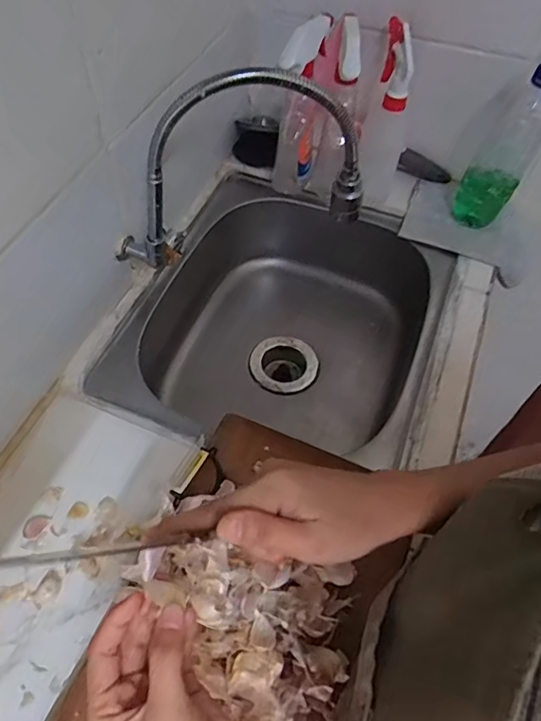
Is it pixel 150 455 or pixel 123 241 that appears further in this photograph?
pixel 123 241

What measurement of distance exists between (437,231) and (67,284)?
539 mm

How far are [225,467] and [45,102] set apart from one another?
0.426 meters

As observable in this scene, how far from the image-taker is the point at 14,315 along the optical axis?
691 millimetres

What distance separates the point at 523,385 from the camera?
117.8 cm

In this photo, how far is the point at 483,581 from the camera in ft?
0.905

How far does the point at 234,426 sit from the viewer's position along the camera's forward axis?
1.873 ft

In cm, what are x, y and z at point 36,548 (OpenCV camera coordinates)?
(-23.5, 18.9, 51.6)

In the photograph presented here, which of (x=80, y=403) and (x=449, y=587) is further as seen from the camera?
(x=80, y=403)

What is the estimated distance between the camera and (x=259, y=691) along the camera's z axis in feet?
1.340

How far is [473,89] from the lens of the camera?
0.793 meters

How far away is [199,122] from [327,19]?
0.255 meters

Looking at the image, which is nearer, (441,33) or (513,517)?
(513,517)

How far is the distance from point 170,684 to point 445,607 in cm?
15.1

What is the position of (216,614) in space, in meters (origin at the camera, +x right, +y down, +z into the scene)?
(-0.040, 0.188, 0.385)

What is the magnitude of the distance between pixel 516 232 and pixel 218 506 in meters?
0.747

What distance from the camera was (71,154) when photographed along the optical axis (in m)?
0.594

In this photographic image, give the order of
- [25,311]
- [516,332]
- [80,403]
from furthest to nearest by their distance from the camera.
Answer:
[516,332], [25,311], [80,403]

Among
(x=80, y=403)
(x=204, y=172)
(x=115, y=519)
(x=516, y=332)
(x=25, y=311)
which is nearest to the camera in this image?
(x=115, y=519)

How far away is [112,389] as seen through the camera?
626mm

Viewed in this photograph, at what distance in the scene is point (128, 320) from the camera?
695 millimetres

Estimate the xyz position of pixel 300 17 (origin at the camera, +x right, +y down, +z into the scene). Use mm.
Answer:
(44, -523, 822)

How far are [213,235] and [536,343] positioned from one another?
26.37 inches
